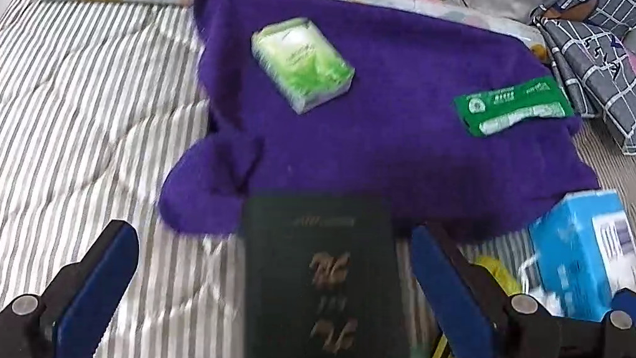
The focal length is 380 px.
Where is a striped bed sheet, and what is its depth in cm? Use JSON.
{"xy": [79, 103], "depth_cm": 27.6}
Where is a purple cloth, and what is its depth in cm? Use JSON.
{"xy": [394, 140], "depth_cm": 29.1}
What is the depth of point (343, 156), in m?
0.276
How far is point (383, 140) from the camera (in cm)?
29.0
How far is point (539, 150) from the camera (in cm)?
30.3
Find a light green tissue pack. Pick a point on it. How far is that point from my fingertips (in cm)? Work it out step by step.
Where the fingertips would meet: at (275, 221), depth ≈ 13.1 cm
Light green tissue pack: at (293, 52), depth ≈ 29.9 cm
Ahead = object depth − fingertip depth = 29.9 − 13.1 = 16.8 cm
Right of the fingertips ≈ 1.4 cm
Down from the fingertips ≈ -8.9 cm
Distance = √(ahead² + right² + down²) = √(16.8² + 1.4² + (-8.9)²) = 19.1 cm
